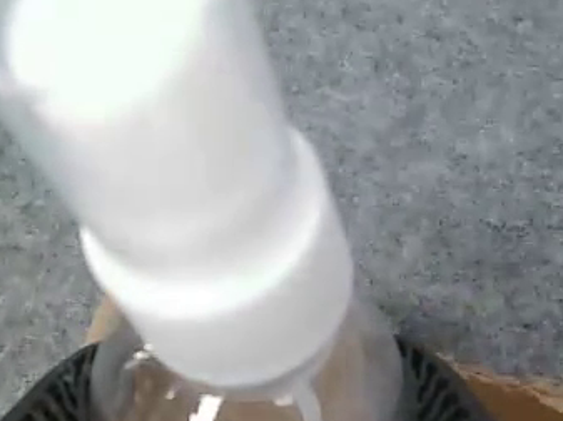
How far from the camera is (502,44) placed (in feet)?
0.86

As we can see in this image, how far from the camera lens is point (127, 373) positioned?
0.11 meters

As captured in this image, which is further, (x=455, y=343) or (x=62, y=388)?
(x=455, y=343)

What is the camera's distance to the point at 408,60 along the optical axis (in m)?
0.26

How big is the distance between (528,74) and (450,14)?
0.118 feet

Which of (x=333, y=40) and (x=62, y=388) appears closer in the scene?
(x=62, y=388)

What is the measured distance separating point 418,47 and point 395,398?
17.1 centimetres

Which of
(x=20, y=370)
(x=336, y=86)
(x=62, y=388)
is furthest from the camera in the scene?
(x=336, y=86)

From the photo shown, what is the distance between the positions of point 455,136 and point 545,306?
2.41 inches

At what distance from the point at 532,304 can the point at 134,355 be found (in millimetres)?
138

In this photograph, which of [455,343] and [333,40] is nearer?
[455,343]

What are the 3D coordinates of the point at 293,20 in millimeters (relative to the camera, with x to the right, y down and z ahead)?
(4, -66, 264)

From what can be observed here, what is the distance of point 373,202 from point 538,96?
0.234ft

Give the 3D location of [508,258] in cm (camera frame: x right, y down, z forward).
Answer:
(6.6, 1.4, 21.8)

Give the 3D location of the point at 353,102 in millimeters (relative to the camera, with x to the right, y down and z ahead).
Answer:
(23, -35, 245)

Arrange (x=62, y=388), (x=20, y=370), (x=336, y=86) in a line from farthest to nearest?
(x=336, y=86)
(x=20, y=370)
(x=62, y=388)

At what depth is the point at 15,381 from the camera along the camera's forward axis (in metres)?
0.19

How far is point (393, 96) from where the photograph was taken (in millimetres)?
247

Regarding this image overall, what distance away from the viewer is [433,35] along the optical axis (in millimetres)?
262

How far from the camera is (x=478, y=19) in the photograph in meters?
0.27

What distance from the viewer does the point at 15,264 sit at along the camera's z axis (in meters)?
0.21

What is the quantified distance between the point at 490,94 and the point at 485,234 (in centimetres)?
5.4

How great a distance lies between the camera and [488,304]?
0.689 feet
